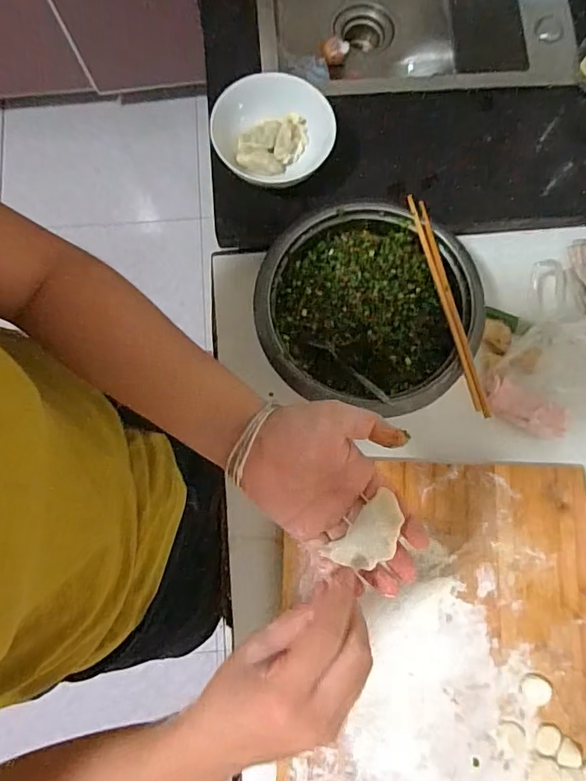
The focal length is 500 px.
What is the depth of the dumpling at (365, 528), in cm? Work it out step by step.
Opposite edges: (394, 495), (330, 561)
Physical size: about 6.2 cm
Size in the image = sqrt((394 - 330)^2 + (561 - 495)^2) = 92 px
Distance from the camera = focal length * physical size / size in the image = 500 * 6.2 / 92 = 33.7 cm
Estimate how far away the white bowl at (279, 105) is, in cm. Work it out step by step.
Opposite edges: (210, 130), (336, 130)
Physical size: about 15.8 cm
Size in the image = 336 - 210 = 126 px
Distance from the camera = focal length * physical size / size in the image = 500 * 15.8 / 126 = 62.7 cm
